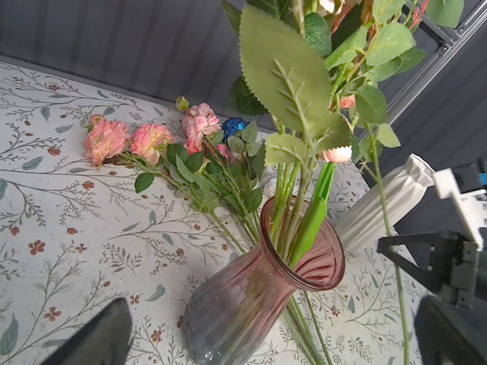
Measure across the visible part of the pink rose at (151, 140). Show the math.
Actual size ≈ 6.2 cm
Endpoints: (139, 155), (164, 125)
Size in the image = √((164 − 139)² + (155 − 125)²) = 39 px
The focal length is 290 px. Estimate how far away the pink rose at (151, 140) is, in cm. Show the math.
Distance from the camera = focal length × actual size ÷ size in the image = 290 × 6.2 ÷ 39 = 46.1 cm
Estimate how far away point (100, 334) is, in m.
0.078
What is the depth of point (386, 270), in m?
0.690
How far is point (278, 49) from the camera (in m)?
0.131
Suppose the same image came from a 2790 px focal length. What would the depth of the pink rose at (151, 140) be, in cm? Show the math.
Distance from the camera = focal length × actual size ÷ size in the image = 2790 × 6.2 ÷ 39 = 443.5 cm
